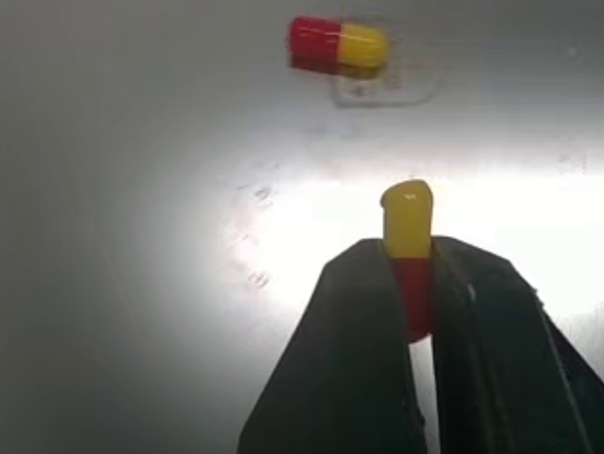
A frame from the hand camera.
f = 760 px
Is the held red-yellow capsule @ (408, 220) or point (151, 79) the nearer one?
the held red-yellow capsule @ (408, 220)
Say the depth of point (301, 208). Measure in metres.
Roughly 0.132 m.
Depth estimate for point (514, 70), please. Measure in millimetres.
It's roughly 139 mm from the lens.
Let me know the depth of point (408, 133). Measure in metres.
0.136 m or so.
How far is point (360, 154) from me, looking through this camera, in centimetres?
About 13.5 cm from the camera.
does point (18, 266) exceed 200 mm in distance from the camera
Nope
